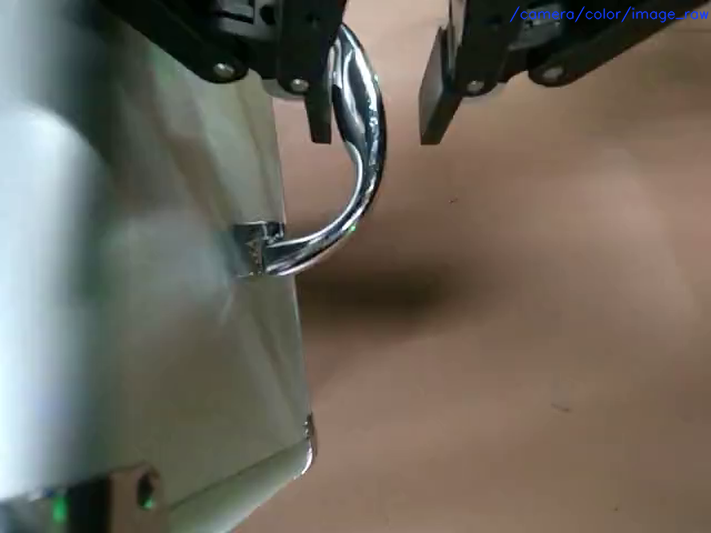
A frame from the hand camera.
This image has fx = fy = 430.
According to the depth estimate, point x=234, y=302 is 15 cm from the camera.
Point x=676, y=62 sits 51 cm from the camera.
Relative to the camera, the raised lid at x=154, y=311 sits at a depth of 11 cm.
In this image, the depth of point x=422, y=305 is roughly 37 cm.
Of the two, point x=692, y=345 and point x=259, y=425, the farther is point x=692, y=345.
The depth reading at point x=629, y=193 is 44 cm.
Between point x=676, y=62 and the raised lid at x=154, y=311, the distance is 65 cm.
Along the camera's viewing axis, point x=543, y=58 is 10 cm out.
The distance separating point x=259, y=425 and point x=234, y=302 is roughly 5 cm.
